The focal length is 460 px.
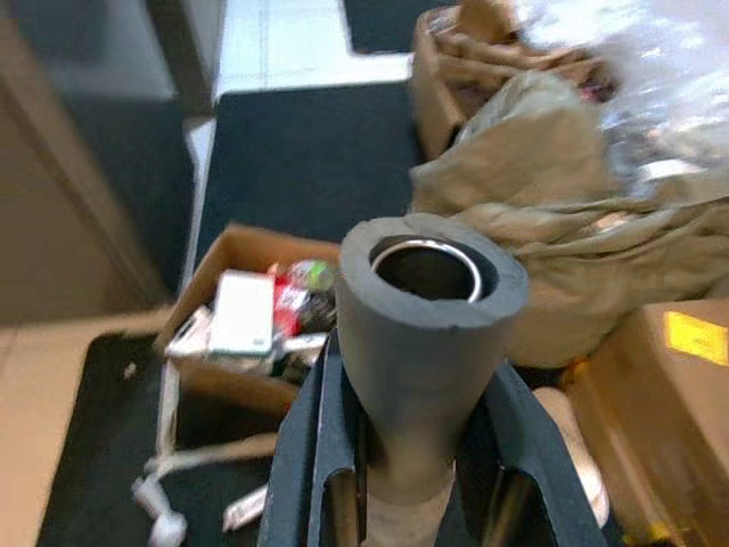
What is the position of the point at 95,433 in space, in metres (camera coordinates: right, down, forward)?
(-0.545, 0.336, 0.926)

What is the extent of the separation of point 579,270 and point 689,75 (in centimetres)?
43.4

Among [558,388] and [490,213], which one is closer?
[490,213]

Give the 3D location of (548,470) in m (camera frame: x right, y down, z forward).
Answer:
(0.028, 0.030, 0.069)

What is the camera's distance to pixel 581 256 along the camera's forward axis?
0.743 metres

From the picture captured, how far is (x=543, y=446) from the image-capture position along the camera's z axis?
72 millimetres

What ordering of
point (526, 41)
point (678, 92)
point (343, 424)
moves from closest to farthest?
point (343, 424) < point (678, 92) < point (526, 41)

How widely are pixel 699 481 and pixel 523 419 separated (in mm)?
767

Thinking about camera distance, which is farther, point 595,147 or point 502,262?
point 595,147

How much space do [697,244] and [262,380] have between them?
75.0cm

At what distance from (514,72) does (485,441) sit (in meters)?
1.046

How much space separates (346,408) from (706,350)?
80.3 centimetres

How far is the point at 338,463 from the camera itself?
0.067 metres

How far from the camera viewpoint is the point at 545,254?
2.433 ft

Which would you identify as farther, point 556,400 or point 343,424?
point 556,400

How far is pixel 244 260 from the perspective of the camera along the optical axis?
1.047 m

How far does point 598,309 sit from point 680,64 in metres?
0.503

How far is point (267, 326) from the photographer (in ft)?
2.975

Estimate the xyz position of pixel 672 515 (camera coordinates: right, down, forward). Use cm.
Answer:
(47.3, 38.1, 70.4)

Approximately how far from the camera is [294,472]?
0.068 metres

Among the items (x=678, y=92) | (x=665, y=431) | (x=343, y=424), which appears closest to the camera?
(x=343, y=424)

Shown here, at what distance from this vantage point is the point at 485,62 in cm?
104.3

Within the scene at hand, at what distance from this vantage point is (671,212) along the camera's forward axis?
2.258 feet
